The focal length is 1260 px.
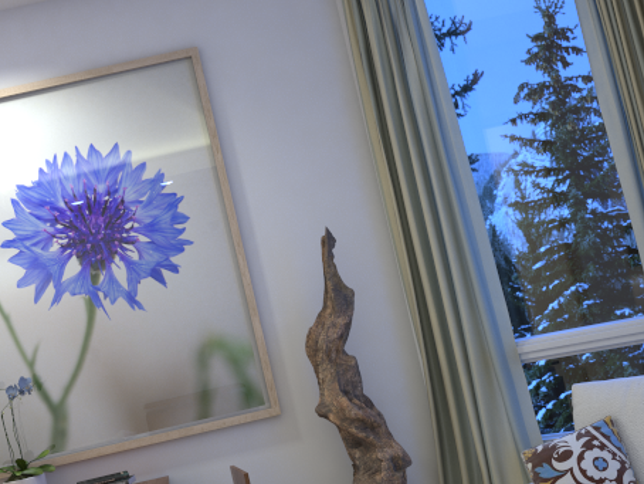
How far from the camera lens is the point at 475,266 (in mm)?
4681

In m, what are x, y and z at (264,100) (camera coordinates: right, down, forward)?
(-0.23, -0.55, 4.94)

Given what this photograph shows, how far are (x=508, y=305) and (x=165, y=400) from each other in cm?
135

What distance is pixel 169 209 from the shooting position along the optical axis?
4.85 m

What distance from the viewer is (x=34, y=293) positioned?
4.75 m

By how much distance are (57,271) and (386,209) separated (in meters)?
1.29

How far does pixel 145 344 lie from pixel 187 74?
1062 mm

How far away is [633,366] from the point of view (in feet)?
14.7

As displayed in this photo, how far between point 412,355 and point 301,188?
0.78 meters

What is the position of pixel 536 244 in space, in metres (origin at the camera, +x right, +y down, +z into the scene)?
(0.78, 0.01, 4.70)

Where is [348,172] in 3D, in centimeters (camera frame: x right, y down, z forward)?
(10, -27, 496)

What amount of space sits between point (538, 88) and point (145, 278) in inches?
63.6

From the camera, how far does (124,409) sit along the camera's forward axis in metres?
4.76

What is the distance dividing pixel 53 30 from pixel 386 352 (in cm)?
180

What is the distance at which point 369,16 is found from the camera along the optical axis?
15.9 ft

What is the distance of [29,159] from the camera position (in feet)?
15.7

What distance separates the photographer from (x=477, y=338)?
15.5 ft

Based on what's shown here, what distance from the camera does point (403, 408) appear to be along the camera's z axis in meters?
4.91
